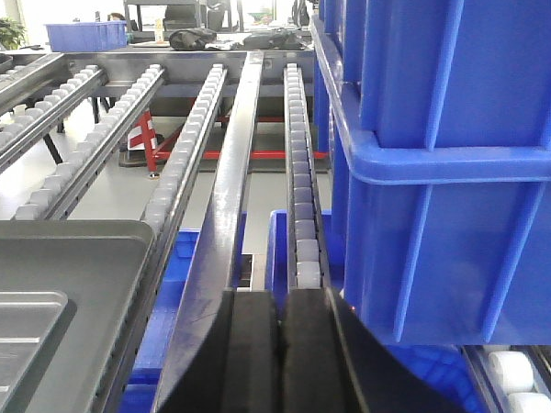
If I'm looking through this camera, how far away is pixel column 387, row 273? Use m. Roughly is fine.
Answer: 0.31 m
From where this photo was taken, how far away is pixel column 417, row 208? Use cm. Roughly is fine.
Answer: 28 cm
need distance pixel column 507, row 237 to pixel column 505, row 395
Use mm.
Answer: 124 mm
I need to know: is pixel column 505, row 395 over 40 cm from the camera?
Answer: no
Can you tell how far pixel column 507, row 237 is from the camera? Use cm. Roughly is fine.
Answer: 28 cm
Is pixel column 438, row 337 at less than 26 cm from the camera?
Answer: no
